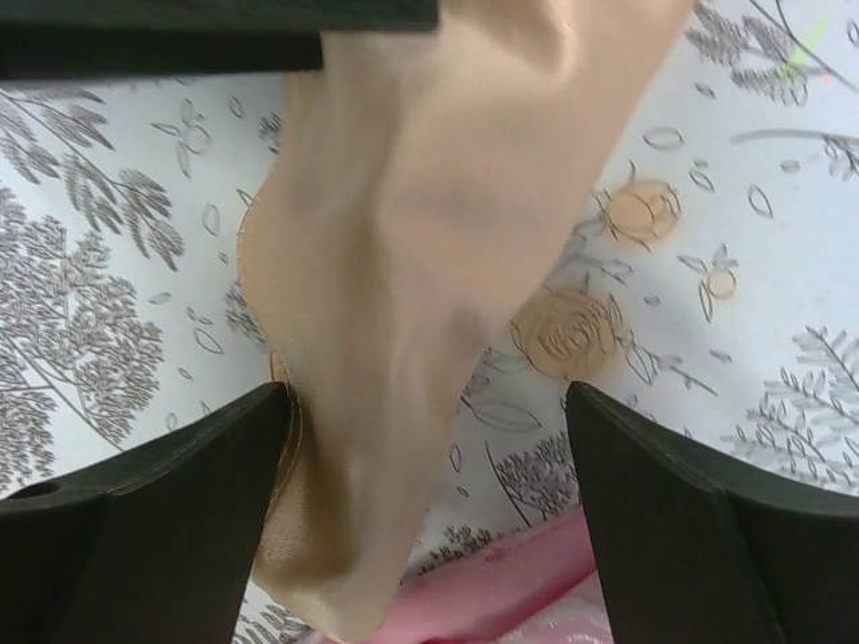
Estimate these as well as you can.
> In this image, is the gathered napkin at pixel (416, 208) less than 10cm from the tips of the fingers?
Yes
